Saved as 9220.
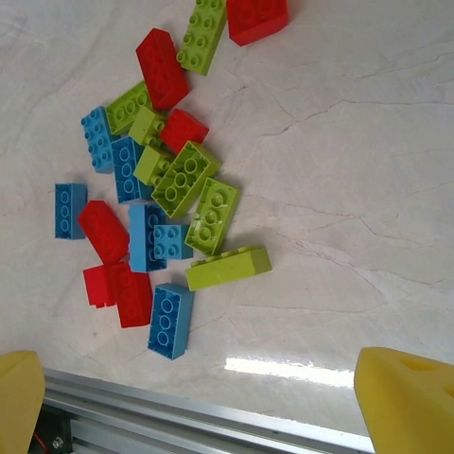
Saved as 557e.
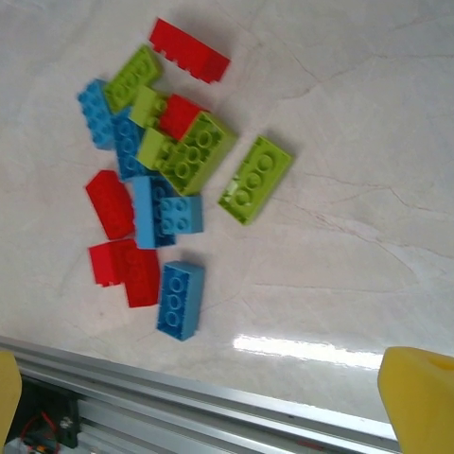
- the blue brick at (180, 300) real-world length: 7 centimetres
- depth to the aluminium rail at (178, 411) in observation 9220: 37 centimetres
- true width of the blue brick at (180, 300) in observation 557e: 4 centimetres
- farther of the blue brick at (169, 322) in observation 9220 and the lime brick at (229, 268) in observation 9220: the blue brick
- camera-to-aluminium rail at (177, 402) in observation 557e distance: 37 centimetres
